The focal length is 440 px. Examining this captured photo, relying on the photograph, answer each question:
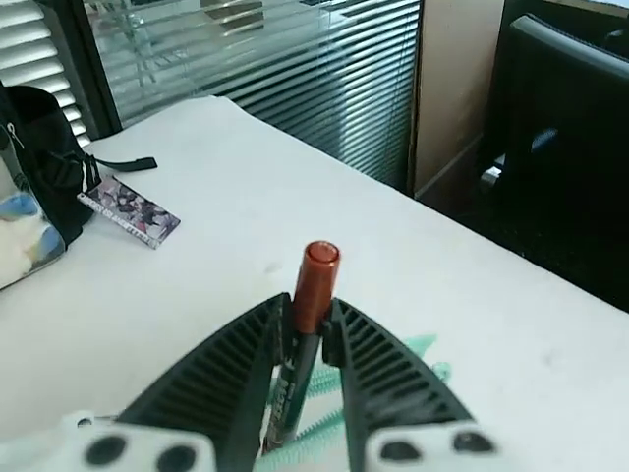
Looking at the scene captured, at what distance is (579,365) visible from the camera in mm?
388

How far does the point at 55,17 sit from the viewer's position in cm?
53.7

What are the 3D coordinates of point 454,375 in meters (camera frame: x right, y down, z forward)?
(0.111, 0.119, 0.380)

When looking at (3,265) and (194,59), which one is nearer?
(3,265)

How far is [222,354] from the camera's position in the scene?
0.345 feet

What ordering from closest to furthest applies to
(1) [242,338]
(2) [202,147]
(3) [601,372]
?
(1) [242,338] → (3) [601,372] → (2) [202,147]

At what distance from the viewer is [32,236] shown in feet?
1.393

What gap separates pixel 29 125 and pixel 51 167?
0.043 metres

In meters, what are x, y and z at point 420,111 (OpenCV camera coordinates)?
(0.240, -0.313, 1.115)

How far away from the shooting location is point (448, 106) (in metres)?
1.222

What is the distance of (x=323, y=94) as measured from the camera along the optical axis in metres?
0.986

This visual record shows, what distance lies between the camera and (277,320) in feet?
0.406

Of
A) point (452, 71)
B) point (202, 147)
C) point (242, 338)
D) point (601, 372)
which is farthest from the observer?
point (452, 71)

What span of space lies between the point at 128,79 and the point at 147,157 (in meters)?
0.157

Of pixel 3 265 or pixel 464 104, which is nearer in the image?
pixel 3 265

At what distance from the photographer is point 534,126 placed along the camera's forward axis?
59.7cm

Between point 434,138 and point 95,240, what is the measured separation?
3.197 feet

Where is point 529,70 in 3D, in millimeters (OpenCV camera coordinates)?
(241, -196, 524)

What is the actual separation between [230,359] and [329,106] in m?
0.970

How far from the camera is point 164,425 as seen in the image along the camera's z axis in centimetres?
8.3

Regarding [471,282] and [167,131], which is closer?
[471,282]

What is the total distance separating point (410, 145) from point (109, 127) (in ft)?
2.498

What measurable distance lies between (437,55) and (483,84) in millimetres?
333
